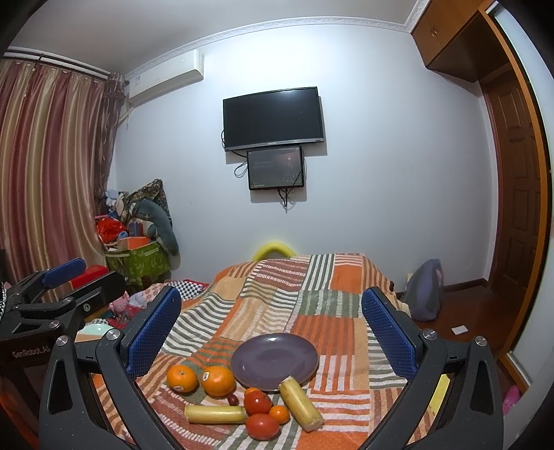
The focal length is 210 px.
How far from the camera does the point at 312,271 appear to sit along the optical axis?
818mm

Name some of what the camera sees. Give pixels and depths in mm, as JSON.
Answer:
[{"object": "bag", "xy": [424, 291], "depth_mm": 1161}, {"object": "empty purple plate", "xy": [274, 360], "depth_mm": 418}, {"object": "table", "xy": [312, 277], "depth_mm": 787}]

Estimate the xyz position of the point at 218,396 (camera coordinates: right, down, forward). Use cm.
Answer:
(-10.1, 32.0, 31.0)

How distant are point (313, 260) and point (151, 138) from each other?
1808 mm

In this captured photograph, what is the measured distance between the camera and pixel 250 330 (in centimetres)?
52.6

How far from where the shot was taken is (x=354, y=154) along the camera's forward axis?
1377 millimetres

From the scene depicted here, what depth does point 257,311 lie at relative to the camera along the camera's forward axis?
1.989 feet

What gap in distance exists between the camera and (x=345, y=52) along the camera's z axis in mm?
1203

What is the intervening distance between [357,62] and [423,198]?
1193 millimetres

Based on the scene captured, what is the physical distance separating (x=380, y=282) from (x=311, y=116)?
1160 mm

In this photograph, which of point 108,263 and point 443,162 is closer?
point 443,162

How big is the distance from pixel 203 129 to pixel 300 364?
5.638ft

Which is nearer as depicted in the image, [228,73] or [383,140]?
[383,140]

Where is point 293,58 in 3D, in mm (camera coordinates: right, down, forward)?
(181, -1363, 1300)

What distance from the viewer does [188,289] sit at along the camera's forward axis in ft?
3.474

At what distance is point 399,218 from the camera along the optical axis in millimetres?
1394

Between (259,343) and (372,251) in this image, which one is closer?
(259,343)

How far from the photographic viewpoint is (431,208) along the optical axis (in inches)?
51.90
